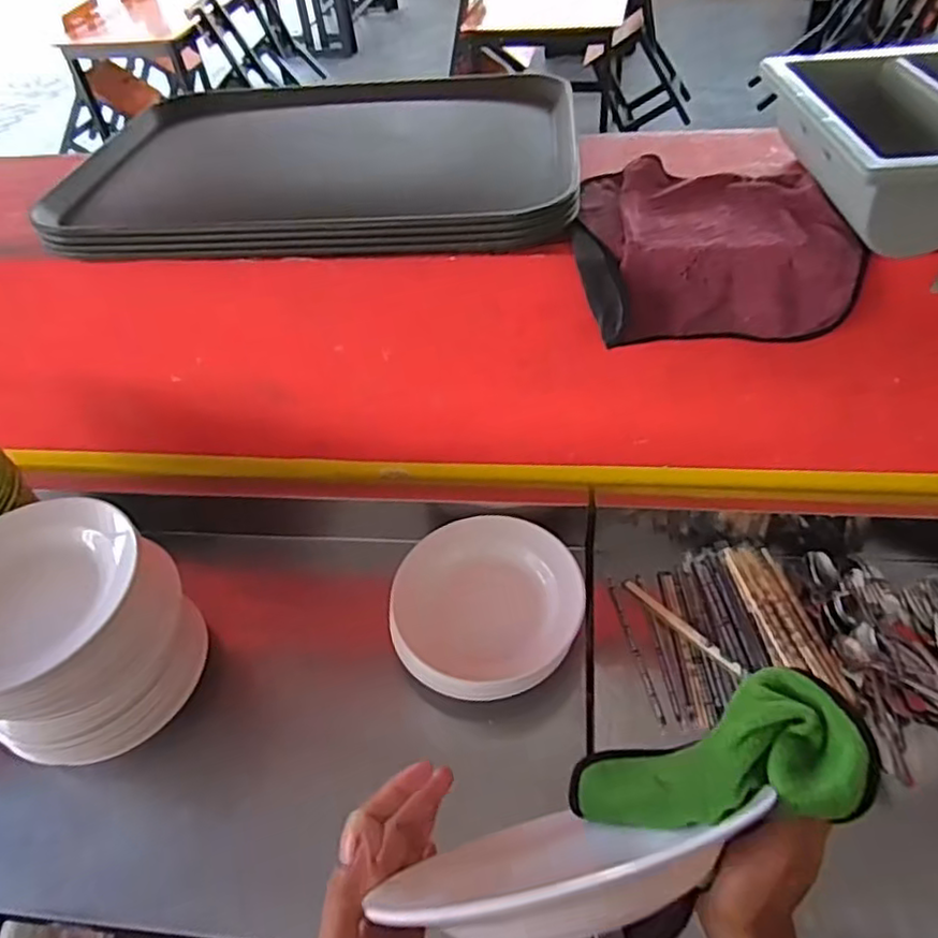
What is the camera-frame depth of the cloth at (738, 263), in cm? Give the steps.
Edge pixels: (574, 258), (864, 247)
Physical span parallel to the image plane ≈ 29.9 cm
Span in the image = √((864 - 574)² + (258 - 247)²) = 290 px
Focal length ≈ 680 px
Depth = focal length × physical span / span in the image = 680 × 29.9 / 290 = 70.1 cm
